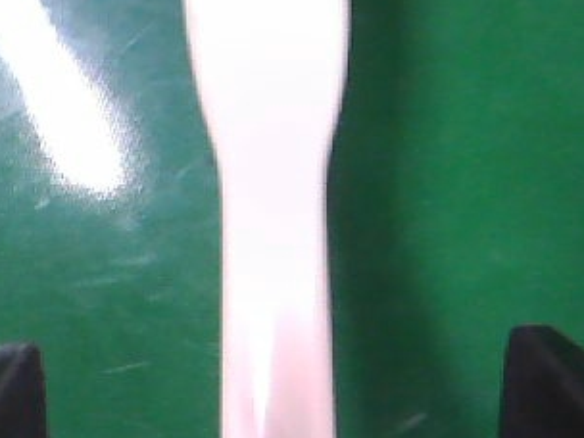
[request] the depth at the surface at <10, 219> in centimeters? A rough figure will do. Digits only.
[reply] 27
[request] What's the camera's distance to the surface at <127, 287> in centimeters? A rough figure will do. Digits only.
[reply] 27
[request] distance from camera to the surface at <319, 6> in centimeters? A rough figure will do. Digits only.
[reply] 21
